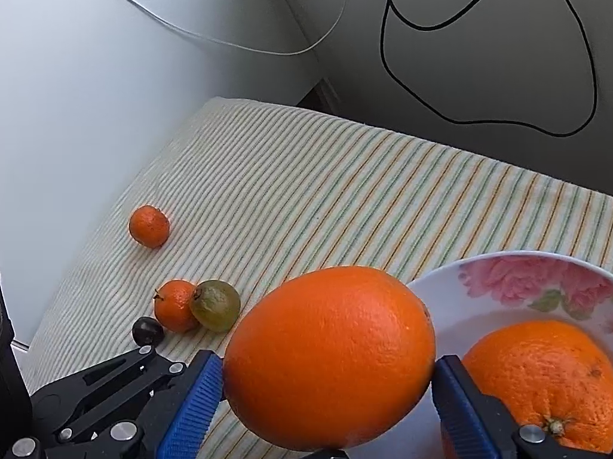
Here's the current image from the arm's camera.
Question: Is the width of the big orange @ (328, 360) above 3.6 cm? True or false?
Answer: true

Question: How distant is the flowered plate @ (471, 298) from the big orange @ (328, 360) (centimetres)? A rough figure will do.
Answer: 9

